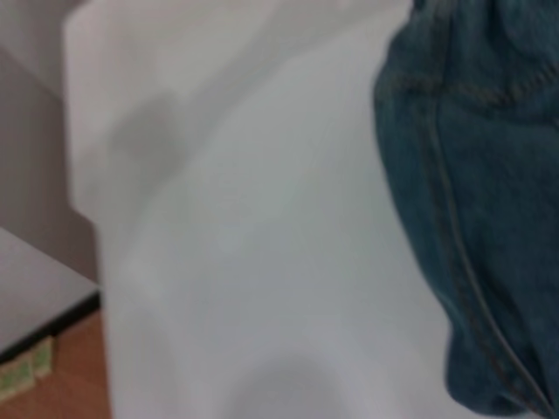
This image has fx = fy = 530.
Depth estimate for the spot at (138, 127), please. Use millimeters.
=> 469 mm
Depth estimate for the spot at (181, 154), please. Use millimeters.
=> 421 mm
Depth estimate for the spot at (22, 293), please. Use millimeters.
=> 1454 mm
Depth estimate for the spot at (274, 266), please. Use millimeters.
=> 322 mm
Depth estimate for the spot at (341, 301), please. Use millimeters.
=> 289 mm
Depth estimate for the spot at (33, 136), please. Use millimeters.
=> 1325 mm
